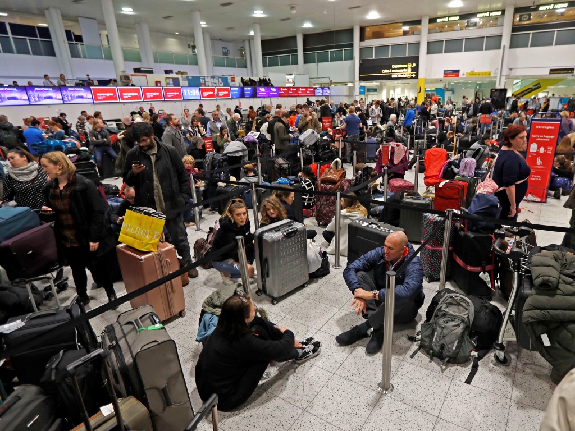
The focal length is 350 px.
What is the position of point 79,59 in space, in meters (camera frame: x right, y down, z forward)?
(-13.02, -9.81, 22.27)

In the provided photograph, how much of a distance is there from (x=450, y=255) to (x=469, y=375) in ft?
5.33

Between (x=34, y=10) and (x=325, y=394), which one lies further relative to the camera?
(x=34, y=10)

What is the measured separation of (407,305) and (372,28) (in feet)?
102

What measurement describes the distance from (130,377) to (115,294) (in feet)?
7.82

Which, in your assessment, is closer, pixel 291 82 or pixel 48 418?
pixel 48 418

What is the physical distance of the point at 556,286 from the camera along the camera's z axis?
251 cm

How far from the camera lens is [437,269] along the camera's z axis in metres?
4.36

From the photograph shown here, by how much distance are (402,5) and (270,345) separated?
25489 mm

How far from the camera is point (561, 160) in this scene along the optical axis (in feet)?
25.6

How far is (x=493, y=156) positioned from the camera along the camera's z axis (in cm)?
858

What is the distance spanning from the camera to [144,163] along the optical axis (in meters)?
4.29

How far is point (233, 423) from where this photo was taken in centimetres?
266

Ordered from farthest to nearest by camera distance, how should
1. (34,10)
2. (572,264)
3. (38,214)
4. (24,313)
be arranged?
(34,10) → (38,214) → (24,313) → (572,264)

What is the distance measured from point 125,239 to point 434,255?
3.66 m

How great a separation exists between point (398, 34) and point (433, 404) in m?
30.9

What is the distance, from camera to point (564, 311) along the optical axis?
8.04 ft

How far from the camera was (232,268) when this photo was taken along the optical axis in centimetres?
437

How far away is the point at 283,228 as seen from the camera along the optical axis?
4109mm

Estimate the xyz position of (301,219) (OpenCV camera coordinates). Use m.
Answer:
(0.26, 0.06, 6.07)

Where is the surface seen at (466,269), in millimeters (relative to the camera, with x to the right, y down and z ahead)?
(2028, 606, 3876)

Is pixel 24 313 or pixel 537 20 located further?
pixel 537 20

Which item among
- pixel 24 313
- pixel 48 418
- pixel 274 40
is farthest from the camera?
pixel 274 40
